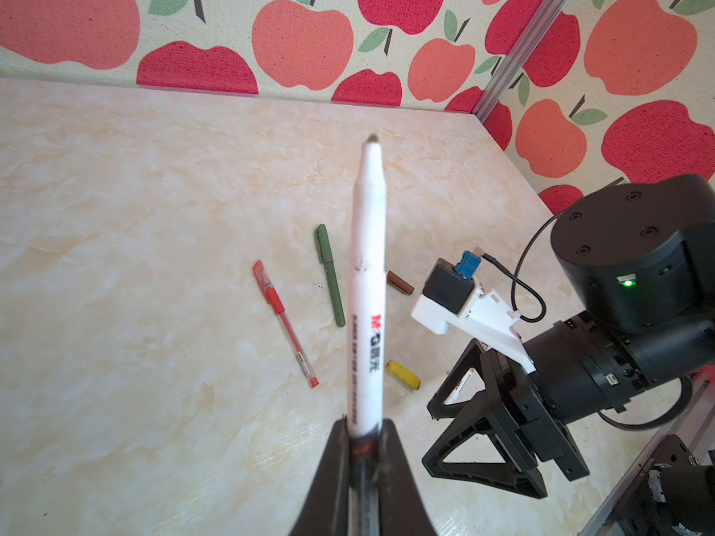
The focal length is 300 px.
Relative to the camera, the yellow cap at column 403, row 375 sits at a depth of 35 centimetres.
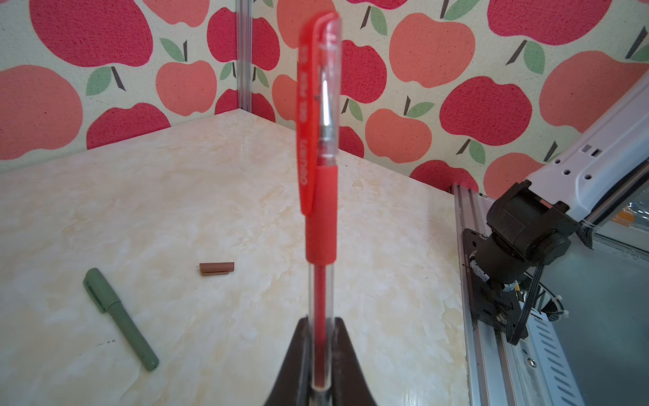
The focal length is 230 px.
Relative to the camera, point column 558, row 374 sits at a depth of 28 centimetres.
